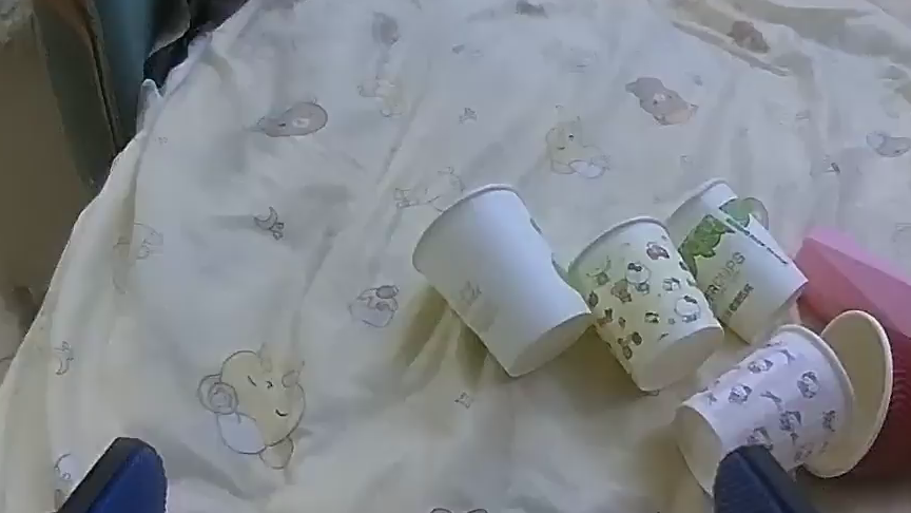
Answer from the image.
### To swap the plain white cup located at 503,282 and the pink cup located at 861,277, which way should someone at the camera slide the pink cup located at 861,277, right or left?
left

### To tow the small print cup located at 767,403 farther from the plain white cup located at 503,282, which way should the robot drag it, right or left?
right

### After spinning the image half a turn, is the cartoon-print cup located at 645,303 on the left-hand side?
yes

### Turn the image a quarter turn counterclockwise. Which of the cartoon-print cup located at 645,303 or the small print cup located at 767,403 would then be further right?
the small print cup

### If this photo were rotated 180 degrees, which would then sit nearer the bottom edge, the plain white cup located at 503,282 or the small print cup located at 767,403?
the plain white cup

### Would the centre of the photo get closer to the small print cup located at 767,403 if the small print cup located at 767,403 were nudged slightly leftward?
yes

